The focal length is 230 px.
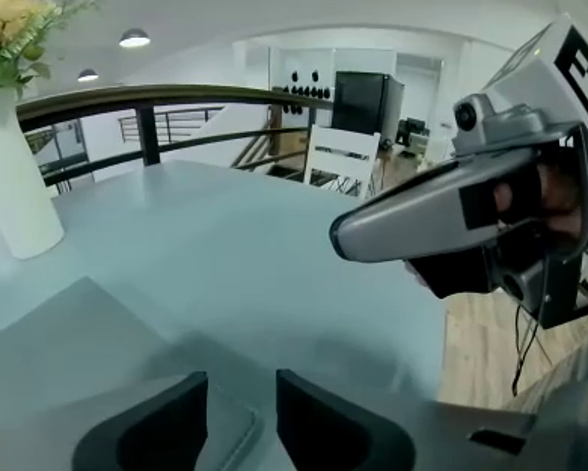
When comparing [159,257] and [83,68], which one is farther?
[83,68]

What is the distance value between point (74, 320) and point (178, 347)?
0.101 m

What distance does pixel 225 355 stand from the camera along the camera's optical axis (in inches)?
5.96

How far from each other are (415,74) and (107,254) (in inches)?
239.47

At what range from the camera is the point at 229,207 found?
0.391 meters

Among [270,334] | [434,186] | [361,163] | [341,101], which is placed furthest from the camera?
[341,101]

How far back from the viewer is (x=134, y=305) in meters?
0.171

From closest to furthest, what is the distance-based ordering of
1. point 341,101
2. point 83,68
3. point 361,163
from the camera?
point 361,163, point 341,101, point 83,68

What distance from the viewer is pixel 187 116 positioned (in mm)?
4062

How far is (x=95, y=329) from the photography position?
0.422ft

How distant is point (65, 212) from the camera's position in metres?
0.318

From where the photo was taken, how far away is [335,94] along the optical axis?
62.54 inches

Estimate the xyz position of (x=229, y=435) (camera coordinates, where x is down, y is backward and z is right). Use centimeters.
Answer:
(11.2, -9.6, -3.1)

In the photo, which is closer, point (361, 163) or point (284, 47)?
point (361, 163)

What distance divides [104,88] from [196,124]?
427.3 cm

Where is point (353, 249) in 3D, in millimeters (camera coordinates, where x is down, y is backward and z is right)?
(7, -121, 31)

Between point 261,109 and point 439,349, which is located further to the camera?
point 261,109

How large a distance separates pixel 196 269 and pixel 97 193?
0.420 metres

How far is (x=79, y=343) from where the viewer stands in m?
0.114

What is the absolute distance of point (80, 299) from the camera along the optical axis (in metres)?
0.149

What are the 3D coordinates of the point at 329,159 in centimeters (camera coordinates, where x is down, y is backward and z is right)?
(-42.7, -128.7, 20.6)

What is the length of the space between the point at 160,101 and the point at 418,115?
5.648 meters

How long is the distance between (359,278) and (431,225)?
0.171m
